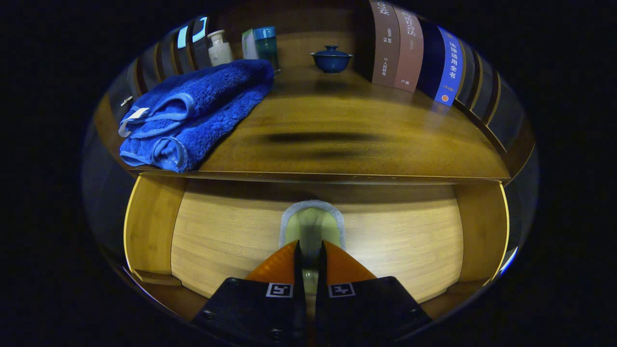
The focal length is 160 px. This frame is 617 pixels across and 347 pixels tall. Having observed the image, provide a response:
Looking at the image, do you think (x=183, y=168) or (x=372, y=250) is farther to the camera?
(x=372, y=250)

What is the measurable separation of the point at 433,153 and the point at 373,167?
63mm

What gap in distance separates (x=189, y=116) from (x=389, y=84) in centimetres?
25.4

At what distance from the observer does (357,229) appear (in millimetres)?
184

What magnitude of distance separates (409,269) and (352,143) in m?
0.202

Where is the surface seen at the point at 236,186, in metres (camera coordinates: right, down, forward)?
(-0.116, 0.012, 0.225)

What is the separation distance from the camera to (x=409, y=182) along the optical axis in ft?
0.296

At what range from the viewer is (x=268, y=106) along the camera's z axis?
143 mm

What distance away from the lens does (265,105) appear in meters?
0.145

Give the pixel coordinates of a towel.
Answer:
[193, 113]

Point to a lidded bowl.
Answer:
[331,58]

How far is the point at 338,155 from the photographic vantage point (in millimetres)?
98

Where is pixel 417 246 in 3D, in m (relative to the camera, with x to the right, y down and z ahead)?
(0.147, 0.107, 0.165)

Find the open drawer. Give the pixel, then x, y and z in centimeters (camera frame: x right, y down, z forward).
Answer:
[231, 241], at (-11.1, 9.7, 18.2)

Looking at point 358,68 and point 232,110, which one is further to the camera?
point 358,68

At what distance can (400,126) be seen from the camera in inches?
4.55

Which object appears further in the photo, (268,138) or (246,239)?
(246,239)

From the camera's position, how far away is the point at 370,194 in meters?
0.209

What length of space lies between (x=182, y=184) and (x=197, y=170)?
0.187 m

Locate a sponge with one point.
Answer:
(312, 224)

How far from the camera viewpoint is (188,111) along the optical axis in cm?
7.3
